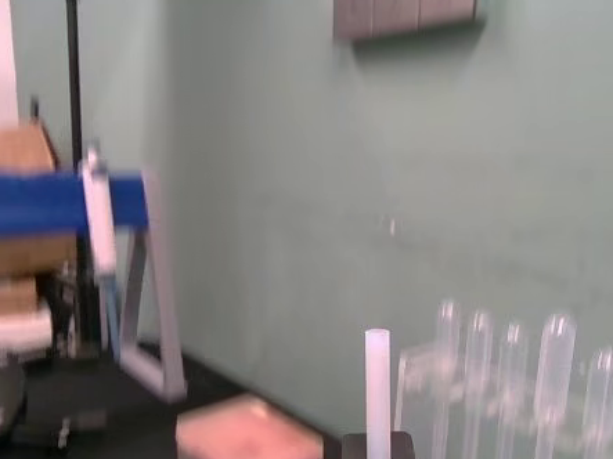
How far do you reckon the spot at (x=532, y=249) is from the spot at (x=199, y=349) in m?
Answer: 0.93
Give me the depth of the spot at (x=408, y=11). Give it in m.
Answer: 0.76
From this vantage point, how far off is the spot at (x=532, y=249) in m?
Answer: 0.68
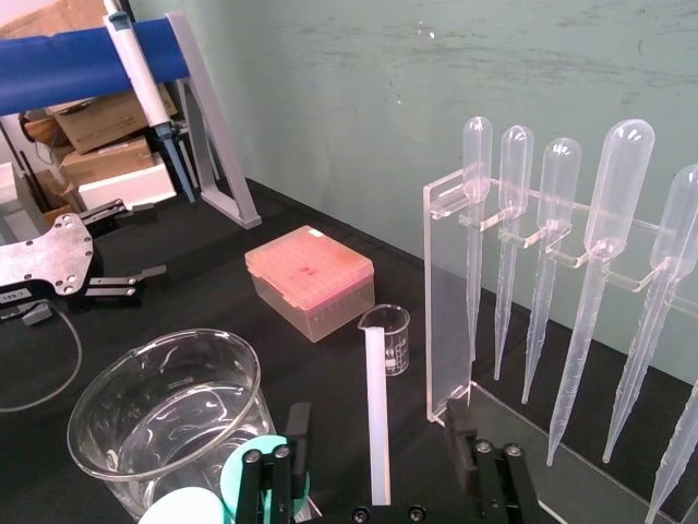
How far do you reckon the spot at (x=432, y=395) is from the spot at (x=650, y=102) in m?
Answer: 0.44
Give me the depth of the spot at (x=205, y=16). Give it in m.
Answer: 1.22
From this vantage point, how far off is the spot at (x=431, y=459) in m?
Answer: 0.30
